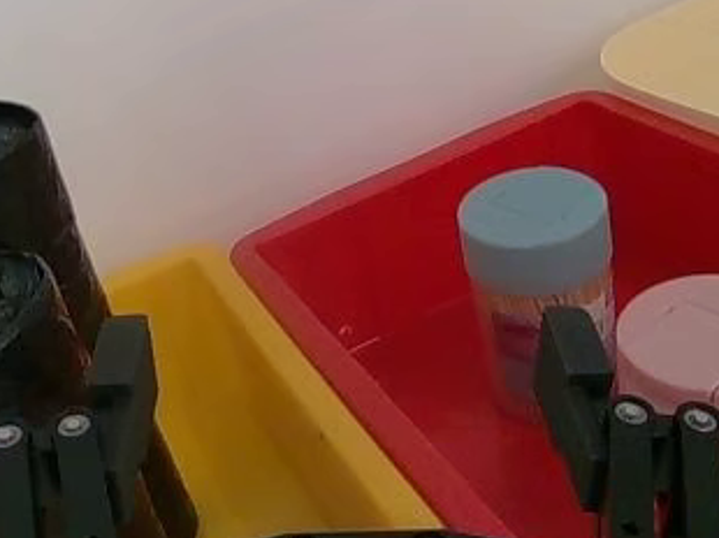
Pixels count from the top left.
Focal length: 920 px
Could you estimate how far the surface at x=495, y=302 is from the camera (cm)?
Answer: Roughly 29.6 cm
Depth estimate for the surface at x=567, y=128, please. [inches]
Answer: Roughly 15.9 in
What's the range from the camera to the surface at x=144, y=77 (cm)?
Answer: Roughly 34.9 cm
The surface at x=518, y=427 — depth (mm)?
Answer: Roughly 337 mm
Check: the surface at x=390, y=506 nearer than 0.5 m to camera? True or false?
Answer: True
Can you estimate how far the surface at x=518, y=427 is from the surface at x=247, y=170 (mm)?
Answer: Roughly 153 mm
